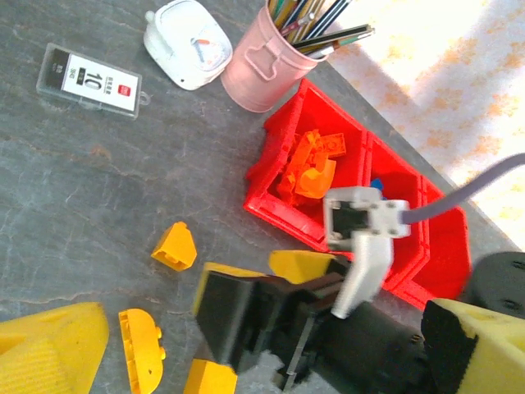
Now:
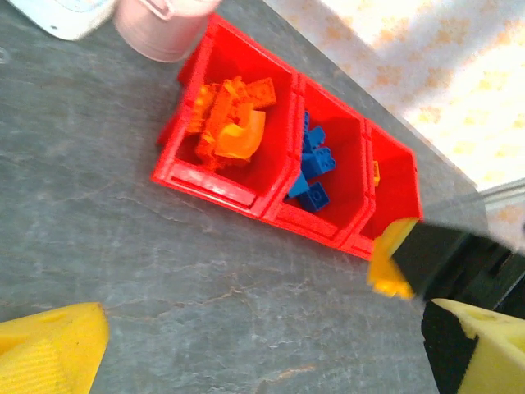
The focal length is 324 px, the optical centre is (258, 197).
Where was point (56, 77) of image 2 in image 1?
[177, 117]
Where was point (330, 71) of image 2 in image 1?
[386, 130]
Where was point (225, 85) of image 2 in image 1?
[308, 136]
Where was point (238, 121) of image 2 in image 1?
[314, 167]
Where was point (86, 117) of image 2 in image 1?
[195, 151]
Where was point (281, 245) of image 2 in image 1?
hidden
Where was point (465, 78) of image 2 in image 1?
[515, 147]
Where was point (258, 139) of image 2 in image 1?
[329, 184]
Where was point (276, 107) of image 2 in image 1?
[345, 157]
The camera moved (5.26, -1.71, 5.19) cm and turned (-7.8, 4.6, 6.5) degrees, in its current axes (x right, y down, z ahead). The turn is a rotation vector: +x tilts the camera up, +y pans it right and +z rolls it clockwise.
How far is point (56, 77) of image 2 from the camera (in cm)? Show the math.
Match in image 1: (177, 117)
Lens distortion: small
Without the rotation = (177, 117) rotated by (7.8, -4.6, -6.5) degrees = (133, 78)
Disparity in x = 133 − 56 = 77 px
Pixels from centre = 133 − 258 = -125 px
Depth = (focal length × move right − pixels from centre × move ahead) / disparity = (324 × 5.26 − (-125) × 5.19) / 77 = (1704.24 − (-648.75)) / 77 = 2352.99 / 77 = 30.6 cm
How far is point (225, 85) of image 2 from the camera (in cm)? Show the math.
Match in image 1: (308, 136)
Lens distortion: small
Without the rotation = (308, 136) rotated by (7.8, -4.6, -6.5) degrees = (273, 86)
Disparity in x = 273 − 225 = 48 px
Pixels from centre = 273 − 258 = 15 px
Depth = (focal length × move right − pixels from centre × move ahead) / disparity = (324 × 5.26 − 15 × 5.19) / 48 = (1704.24 − 77.85) / 48 = 1626.39 / 48 = 33.9 cm
